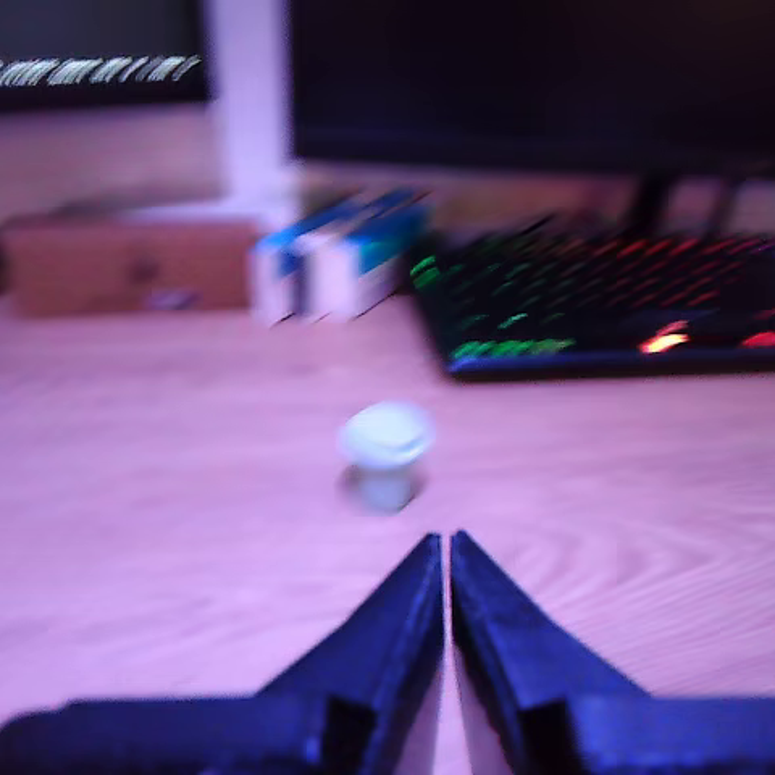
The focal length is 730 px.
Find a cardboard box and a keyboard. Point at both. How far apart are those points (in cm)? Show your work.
Cardboard box: at (71, 265), depth ≈ 42.3 cm
Keyboard: at (527, 302), depth ≈ 43.0 cm
Gap across the image ≈ 26.5 cm
Depth gap = 43.0 − 42.3 = 0.7 cm
Distance = √(gap across the image² + depth gap²) = √(26.5² + 0.7²) = 26.5 cm
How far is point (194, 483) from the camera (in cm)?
33.0
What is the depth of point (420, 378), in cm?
42.2
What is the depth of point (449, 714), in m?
0.247
